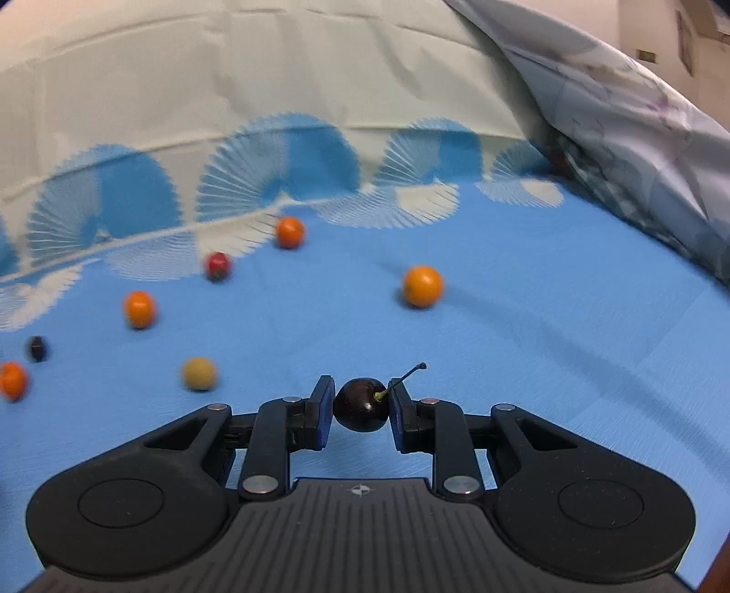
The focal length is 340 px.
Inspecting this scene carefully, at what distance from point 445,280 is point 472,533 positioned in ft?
1.035

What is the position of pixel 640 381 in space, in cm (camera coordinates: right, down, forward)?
(24.6, 6.7, 22.1)

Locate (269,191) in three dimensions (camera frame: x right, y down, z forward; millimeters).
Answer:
(-144, -178, 499)

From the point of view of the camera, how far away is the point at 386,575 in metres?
0.036

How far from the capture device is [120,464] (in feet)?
0.173

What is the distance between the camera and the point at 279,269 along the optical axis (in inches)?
14.42

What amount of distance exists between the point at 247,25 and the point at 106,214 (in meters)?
0.362

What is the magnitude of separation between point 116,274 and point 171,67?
31.6cm

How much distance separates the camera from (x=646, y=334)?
272 mm

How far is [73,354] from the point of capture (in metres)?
0.247

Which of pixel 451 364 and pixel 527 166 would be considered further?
pixel 527 166

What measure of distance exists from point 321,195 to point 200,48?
1.065ft

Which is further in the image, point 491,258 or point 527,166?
point 527,166

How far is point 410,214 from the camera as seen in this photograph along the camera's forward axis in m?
0.487

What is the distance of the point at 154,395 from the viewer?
221 millimetres

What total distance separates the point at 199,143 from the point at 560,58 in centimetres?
73.3

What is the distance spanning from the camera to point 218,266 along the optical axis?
1.121 ft

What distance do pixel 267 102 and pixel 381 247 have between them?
0.974 ft

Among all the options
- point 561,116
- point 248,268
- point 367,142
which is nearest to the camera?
point 248,268

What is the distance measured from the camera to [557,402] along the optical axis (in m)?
0.216

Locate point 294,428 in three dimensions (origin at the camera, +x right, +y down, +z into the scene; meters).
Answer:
(-0.020, 0.035, 0.092)

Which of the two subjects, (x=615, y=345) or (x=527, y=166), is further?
(x=527, y=166)

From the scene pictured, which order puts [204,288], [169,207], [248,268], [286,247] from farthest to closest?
[169,207], [286,247], [248,268], [204,288]
